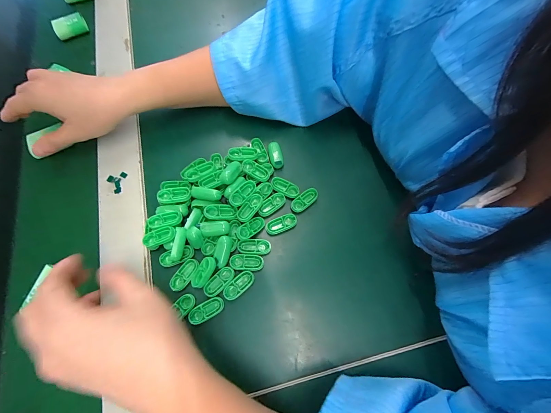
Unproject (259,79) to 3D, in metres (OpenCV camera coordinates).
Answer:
(-0.018, -0.137, 0.270)

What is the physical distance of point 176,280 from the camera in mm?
250

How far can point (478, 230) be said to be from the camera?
0.17m

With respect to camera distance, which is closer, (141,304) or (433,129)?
(141,304)

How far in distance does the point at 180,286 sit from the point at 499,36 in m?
0.31

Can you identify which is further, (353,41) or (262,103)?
(262,103)

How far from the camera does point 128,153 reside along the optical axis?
0.986ft

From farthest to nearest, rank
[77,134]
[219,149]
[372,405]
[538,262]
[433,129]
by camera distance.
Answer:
[219,149] > [77,134] > [433,129] > [372,405] > [538,262]

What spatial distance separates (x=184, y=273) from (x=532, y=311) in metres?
0.26

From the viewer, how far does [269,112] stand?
299 mm

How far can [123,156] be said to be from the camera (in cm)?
29.9

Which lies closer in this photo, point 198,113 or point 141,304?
point 141,304

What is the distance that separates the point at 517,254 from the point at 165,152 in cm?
35.3

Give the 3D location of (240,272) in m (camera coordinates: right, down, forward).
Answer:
(-0.036, 0.067, 0.257)

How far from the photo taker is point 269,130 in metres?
0.33

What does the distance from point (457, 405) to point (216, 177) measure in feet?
0.90

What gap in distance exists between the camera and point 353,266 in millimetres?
327

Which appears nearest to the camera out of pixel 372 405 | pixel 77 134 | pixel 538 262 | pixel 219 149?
pixel 538 262

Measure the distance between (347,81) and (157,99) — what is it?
0.21m

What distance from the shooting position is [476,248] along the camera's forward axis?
7.08 inches

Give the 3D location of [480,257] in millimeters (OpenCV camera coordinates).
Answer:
(143, 36, 179)

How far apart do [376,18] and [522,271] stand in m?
0.22

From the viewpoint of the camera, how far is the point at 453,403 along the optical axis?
0.18 m
